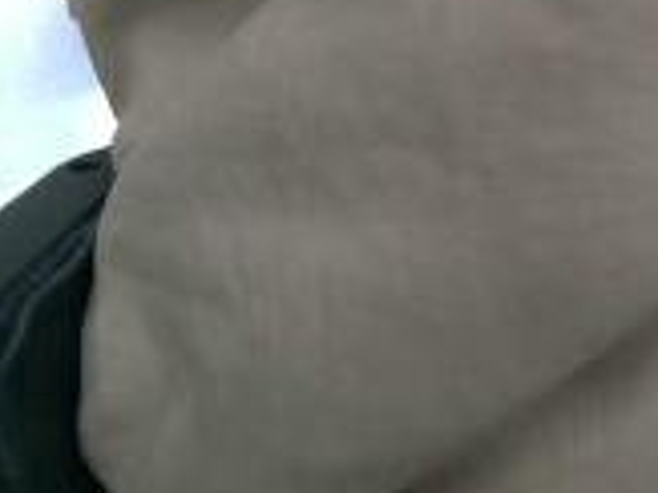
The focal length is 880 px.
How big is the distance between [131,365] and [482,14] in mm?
36

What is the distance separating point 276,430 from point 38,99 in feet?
0.33

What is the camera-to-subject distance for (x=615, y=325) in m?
0.05

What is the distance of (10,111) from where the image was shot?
5.66 inches

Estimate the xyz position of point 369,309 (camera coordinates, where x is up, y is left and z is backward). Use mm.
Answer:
(-4, -3, -54)

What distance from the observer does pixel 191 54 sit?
0.212 feet

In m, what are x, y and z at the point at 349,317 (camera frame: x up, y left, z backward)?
(-0.004, -0.001, -0.054)

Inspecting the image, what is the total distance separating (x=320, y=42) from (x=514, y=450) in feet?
0.09

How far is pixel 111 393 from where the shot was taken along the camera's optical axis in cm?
6.9

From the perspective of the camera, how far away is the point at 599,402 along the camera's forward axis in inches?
2.17

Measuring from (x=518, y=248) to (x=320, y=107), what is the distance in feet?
0.05

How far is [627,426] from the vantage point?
0.06 metres

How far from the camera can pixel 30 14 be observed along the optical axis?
146 millimetres

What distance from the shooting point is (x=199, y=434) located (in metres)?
0.06

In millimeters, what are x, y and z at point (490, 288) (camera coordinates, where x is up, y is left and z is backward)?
(-3, -10, -52)

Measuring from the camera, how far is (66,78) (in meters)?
0.14
